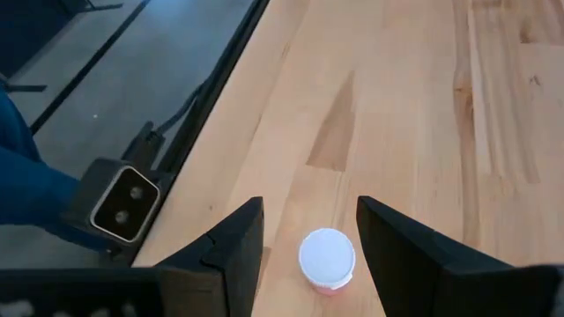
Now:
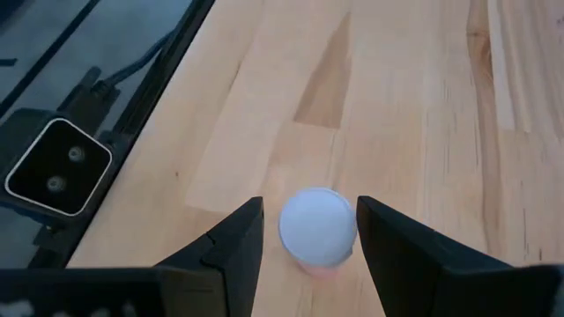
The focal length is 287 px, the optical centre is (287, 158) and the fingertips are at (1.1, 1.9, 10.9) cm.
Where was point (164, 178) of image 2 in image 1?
[200, 211]
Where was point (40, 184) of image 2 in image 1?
[112, 217]
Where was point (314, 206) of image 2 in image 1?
[324, 242]
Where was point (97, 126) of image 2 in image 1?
[149, 168]
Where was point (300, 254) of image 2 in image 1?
[314, 276]
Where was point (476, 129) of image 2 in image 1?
[459, 173]
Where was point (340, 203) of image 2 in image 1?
[345, 242]
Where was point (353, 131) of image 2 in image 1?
[356, 174]
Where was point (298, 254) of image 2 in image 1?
[311, 276]
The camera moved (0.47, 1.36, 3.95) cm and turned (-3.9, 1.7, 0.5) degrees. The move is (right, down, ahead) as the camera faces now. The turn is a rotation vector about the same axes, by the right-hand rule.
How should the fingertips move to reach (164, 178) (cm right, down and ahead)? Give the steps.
In image 1: (200, 211)
Lens distortion: small
With the camera's turn undone = (200, 211) rotated by (3.9, -1.7, -0.5) degrees = (192, 192)
Shift in x = 192 - 164 = 28 px
Pixels from centre = 192 - 287 = -95 px
Depth = (focal length * move right - pixels from centre * move ahead) / shift = (287 * 0.47 - (-95) * 3.95) / 28 = (134.89 - (-375.25)) / 28 = 510.14 / 28 = 18.2 cm
Right of the camera = (x - centre x) * depth / focal length = (164 - 287) * 18.2 / 287 = -7.8 cm
Down from the camera = (y - centre y) * depth / focal length = (178 - 158) * 18.2 / 287 = 1.3 cm
From the fingertips = (right, down, depth) - fingertips = (-7.8, 1.3, 18.2) - (1.1, 1.9, 10.9) = (-8.9, -0.6, 7.3) cm
Would the fingertips close on that exact spot? no
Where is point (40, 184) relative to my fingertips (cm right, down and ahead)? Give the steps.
In image 1: (112, 217)
Lens distortion: small
With the camera's turn undone = (112, 217) rotated by (3.9, -1.7, -0.5) degrees = (103, 199)
Shift in x = 103 - 40 = 63 px
Pixels from centre = 103 - 287 = -184 px
Depth = (focal length * move right - pixels from centre * move ahead) / shift = (287 * 0.47 - (-184) * 3.95) / 63 = (134.89 - (-726.8)) / 63 = 861.69 / 63 = 13.7 cm
Right of the camera ≈ -12.0 cm
Down from the camera ≈ 1.3 cm
From the fingertips = (right, down, depth) - fingertips = (-12.0, 1.3, 13.7) - (1.1, 1.9, 10.9) = (-13.1, -0.6, 2.8) cm
Would the fingertips close on that exact spot? no
